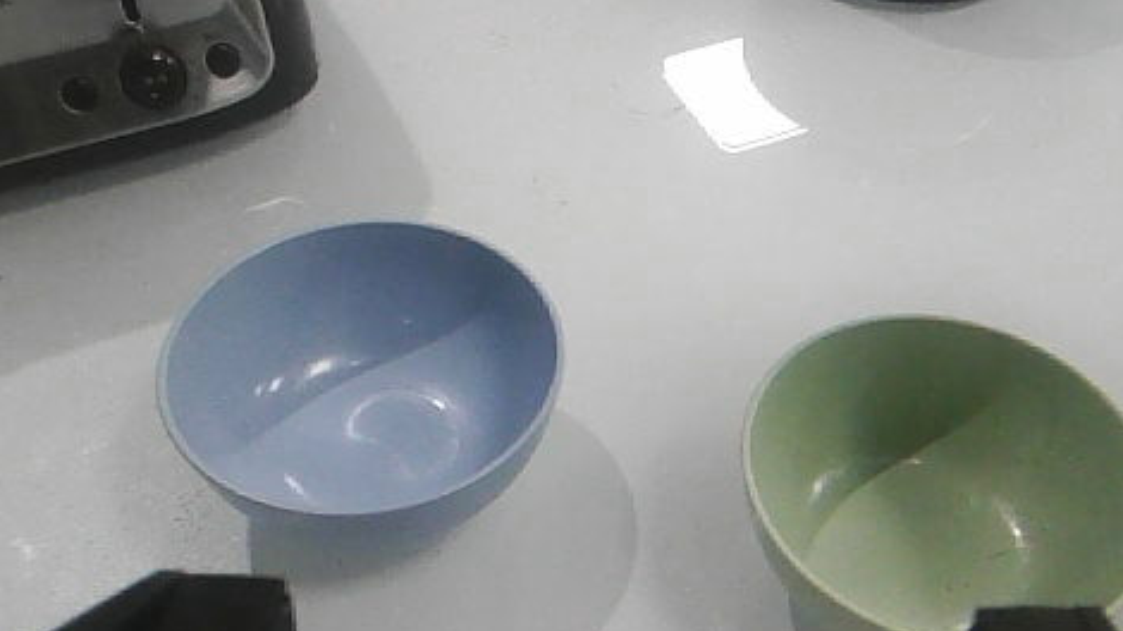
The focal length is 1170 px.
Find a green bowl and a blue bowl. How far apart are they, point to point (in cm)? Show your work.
Green bowl: at (937, 472), depth ≈ 43.5 cm
Blue bowl: at (369, 369), depth ≈ 45.8 cm
Difference in the image plane ≈ 22.0 cm
Depth difference = 45.8 - 43.5 = 2.3 cm
Distance = √(difference in the image plane² + depth difference²) = √(22.0² + 2.3²) = 22.1 cm
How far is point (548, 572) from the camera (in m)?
0.414
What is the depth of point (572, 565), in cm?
41.7
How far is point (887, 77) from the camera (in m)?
0.615
